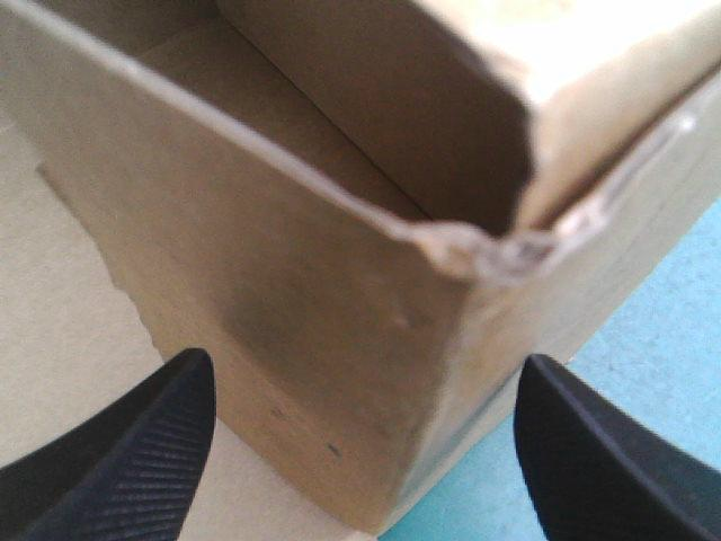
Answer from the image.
**Question:** Quick one: depth of the surface at (710, 342)? (Unit: millimeters)
**Answer:** About 225 millimetres

**Question:** The surface at (685, 375) — depth? (Unit: millimeters)
**Answer:** About 219 millimetres

**Question:** how about the surface at (699, 345), is it farther than 280 millimetres from the camera
(Y/N)
**Answer:** N

**Question:** Calculate the distance from the surface at (51, 414) to the surface at (699, 345). (Unit: millimeters)
**Answer:** About 260 millimetres

